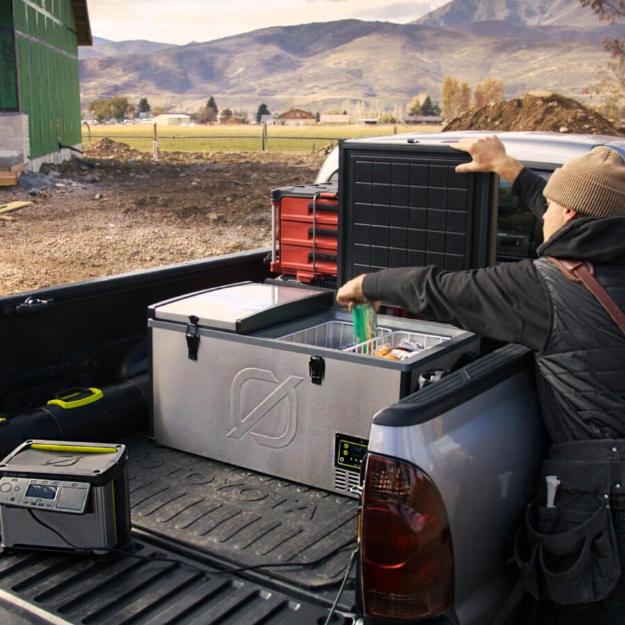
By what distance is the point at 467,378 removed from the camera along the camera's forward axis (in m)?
2.13

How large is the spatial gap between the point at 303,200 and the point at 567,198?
1.80 m

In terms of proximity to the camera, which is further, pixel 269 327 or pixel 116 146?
pixel 116 146

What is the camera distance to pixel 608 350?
209 centimetres

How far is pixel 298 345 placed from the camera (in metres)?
2.85

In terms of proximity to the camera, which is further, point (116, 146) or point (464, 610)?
point (116, 146)

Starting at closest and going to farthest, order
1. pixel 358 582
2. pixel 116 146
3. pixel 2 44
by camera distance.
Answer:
pixel 358 582
pixel 2 44
pixel 116 146

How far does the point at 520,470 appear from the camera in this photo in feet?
7.20

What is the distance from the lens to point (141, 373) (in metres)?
3.70

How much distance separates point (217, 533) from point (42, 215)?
1595cm

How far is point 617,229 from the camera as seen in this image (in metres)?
2.15

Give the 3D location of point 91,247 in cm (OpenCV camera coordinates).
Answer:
(-395, -116, 1487)

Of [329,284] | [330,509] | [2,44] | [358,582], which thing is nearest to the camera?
[358,582]

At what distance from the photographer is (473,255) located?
126 inches

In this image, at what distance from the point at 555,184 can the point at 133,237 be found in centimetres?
1412

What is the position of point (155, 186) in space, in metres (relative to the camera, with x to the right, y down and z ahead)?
(-4.13, -3.31, 21.89)

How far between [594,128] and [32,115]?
14.8m

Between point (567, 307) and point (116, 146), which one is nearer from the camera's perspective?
point (567, 307)

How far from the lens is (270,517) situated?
107 inches

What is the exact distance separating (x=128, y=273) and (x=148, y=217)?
46.0ft

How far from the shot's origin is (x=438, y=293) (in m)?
2.33

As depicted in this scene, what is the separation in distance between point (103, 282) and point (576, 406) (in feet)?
6.96

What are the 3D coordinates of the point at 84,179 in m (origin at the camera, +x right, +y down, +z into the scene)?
(-5.90, -3.44, 21.55)
